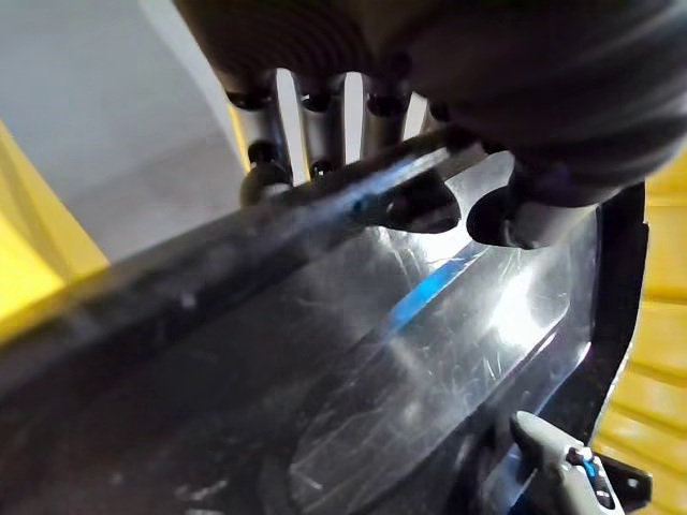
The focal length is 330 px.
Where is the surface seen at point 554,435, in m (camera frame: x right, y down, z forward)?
(0.086, 0.067, 0.143)

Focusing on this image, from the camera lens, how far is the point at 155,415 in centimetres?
7.3

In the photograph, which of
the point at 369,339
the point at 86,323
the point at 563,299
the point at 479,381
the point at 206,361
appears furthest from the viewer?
the point at 563,299

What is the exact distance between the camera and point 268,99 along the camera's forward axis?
8.3 centimetres

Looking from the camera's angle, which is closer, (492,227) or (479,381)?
(492,227)

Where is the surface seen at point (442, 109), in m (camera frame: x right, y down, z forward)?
(0.021, -0.039, 0.079)

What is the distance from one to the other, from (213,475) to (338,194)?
0.249ft

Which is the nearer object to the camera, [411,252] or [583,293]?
[411,252]

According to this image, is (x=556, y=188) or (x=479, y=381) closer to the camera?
(x=556, y=188)

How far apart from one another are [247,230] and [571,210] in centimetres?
6.9

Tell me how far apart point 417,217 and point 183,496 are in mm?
87

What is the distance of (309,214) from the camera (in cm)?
7.0

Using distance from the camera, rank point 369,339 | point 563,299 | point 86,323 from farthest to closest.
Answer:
point 563,299, point 369,339, point 86,323

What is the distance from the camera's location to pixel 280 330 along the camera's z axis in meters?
0.09

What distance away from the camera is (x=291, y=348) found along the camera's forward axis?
9.0cm

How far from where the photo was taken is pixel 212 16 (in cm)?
5.4

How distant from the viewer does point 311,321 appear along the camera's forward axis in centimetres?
9.2

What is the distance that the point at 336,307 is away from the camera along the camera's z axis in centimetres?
9.5

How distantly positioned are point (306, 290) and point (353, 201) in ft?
0.09

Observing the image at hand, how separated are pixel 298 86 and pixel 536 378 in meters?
0.17

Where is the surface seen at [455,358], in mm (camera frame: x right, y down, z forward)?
(41, 32, 131)

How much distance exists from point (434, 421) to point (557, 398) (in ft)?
0.34

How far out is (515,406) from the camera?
15.9 cm
